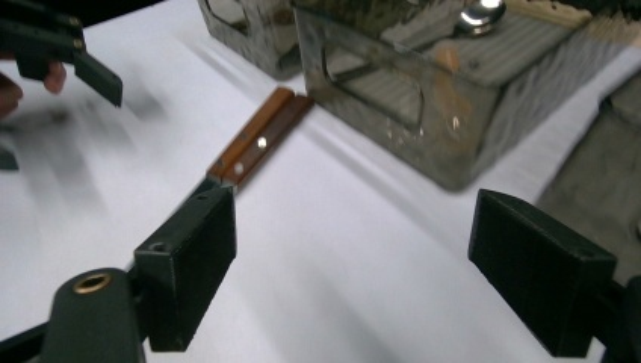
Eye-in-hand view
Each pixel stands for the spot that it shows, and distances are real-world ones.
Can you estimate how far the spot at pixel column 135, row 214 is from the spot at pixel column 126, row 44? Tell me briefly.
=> Looks like 0.269 meters.
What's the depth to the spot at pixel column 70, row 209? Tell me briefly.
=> 0.223 meters or so.
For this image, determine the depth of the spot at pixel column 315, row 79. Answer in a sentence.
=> It's roughly 0.246 meters from the lens.
